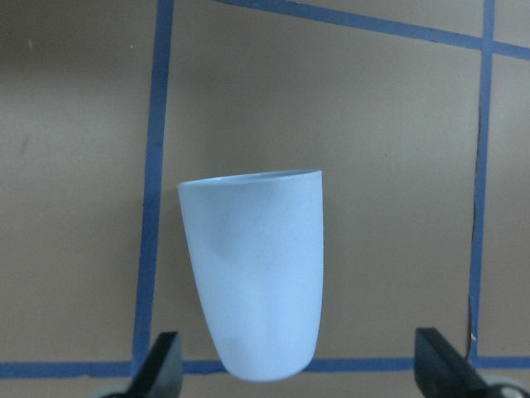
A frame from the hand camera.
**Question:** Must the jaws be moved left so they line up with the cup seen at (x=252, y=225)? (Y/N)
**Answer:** Y

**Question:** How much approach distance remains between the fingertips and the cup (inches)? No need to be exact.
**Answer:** 1in or so.

